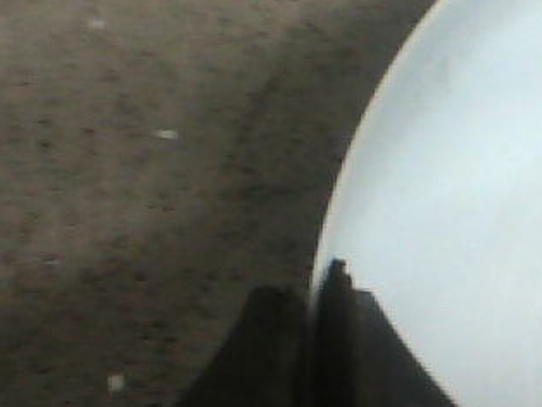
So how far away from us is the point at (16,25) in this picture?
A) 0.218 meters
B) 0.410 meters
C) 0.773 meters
A
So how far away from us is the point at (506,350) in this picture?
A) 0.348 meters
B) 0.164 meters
B
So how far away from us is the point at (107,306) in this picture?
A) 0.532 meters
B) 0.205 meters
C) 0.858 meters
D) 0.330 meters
B
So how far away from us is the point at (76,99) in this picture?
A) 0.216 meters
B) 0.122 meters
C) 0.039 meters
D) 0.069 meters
A
